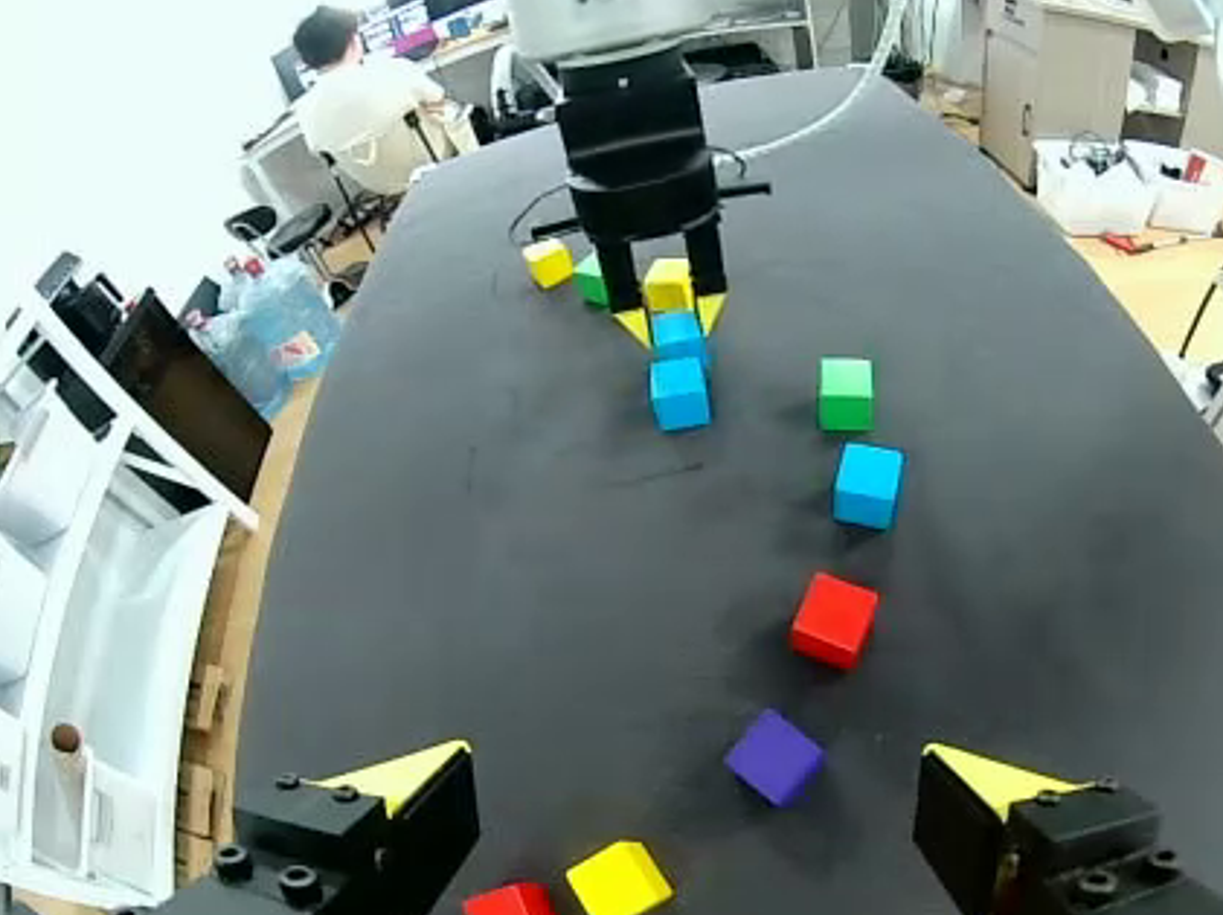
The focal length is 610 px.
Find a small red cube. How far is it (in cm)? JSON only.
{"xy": [835, 611], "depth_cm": 26.4}
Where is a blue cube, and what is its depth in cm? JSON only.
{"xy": [870, 474], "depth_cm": 29.7}
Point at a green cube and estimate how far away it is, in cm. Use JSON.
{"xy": [843, 373], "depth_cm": 33.3}
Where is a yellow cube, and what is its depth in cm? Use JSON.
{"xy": [617, 881], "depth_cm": 21.9}
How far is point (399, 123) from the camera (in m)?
1.548
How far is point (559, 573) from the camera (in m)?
0.334
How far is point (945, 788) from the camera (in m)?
0.092
